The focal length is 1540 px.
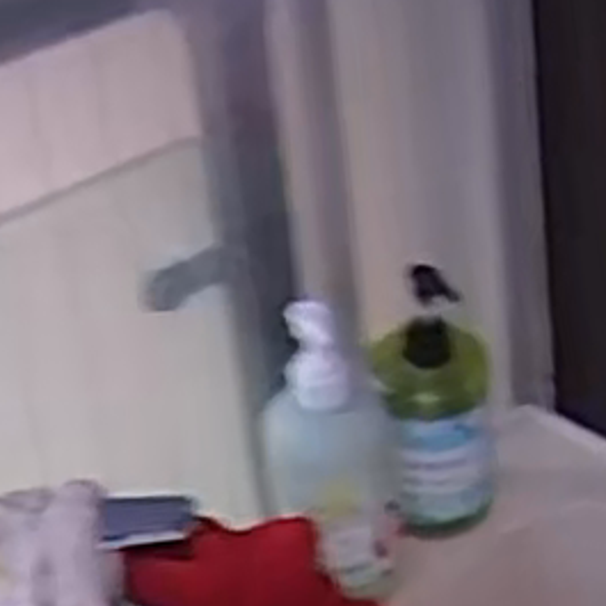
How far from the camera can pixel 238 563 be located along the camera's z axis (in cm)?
85.5

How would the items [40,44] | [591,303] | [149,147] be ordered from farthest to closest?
[591,303]
[149,147]
[40,44]

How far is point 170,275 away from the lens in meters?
1.016

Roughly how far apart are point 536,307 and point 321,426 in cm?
27.2

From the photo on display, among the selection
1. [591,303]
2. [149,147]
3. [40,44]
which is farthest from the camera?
[591,303]

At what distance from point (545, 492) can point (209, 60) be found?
345 mm

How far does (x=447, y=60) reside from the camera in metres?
0.982

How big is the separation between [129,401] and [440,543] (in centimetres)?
22.3

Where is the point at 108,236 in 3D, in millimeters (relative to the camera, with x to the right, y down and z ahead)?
(-124, -42, 983)

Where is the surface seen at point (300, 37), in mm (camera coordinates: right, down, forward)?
(-1, -164, 943)

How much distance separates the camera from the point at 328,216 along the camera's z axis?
1024 millimetres

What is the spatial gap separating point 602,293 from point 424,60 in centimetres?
21.6

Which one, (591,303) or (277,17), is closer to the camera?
(277,17)

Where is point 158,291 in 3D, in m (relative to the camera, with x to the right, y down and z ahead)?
(-0.095, -0.008, 1.019)

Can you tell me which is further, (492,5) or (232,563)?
(492,5)

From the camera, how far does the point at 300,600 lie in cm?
86.6

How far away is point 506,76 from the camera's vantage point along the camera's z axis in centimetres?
100.1

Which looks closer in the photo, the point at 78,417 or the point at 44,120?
the point at 44,120

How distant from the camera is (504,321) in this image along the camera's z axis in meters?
1.079

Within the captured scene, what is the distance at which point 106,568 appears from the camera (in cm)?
75.2

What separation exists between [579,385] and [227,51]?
35.1 cm

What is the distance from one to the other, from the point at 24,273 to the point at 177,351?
124mm

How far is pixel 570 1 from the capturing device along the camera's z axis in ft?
3.189
